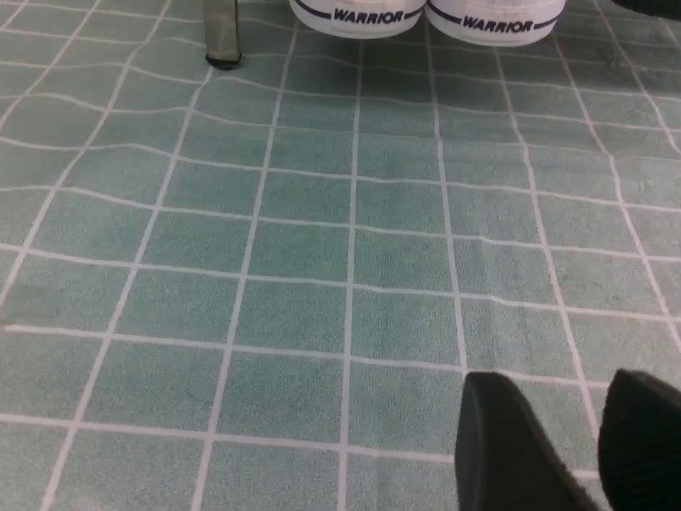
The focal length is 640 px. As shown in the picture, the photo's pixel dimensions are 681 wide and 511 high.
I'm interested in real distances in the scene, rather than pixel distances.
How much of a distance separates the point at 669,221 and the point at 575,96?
12.0 centimetres

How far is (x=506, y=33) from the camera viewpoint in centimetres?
31.6

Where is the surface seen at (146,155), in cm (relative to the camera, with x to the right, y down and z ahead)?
(-10.3, -5.3, 33.6)

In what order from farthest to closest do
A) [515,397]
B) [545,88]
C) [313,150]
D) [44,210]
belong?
[545,88] → [313,150] → [44,210] → [515,397]

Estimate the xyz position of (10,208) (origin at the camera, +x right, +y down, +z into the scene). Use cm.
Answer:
(-15.5, -2.2, 29.6)

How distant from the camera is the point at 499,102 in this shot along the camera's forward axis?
1.343 feet

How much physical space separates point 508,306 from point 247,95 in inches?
7.99

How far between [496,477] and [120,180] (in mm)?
276

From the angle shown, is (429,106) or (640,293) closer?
(640,293)

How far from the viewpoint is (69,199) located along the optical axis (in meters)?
0.305

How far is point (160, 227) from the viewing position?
0.983 ft

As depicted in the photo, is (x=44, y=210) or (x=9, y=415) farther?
(x=44, y=210)

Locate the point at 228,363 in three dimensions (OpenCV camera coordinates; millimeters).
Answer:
(-44, 42, 250)

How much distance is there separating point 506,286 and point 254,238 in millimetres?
119

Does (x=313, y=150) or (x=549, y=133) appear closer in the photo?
(x=313, y=150)

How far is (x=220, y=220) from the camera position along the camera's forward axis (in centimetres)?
30.8

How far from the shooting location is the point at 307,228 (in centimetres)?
31.0

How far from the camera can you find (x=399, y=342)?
0.266 m

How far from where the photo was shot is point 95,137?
1.122 feet

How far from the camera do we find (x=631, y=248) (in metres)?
0.324

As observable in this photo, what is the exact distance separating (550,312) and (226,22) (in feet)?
0.825

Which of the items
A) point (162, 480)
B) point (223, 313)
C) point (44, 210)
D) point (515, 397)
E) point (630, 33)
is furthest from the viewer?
point (630, 33)

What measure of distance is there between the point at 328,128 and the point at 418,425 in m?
0.193
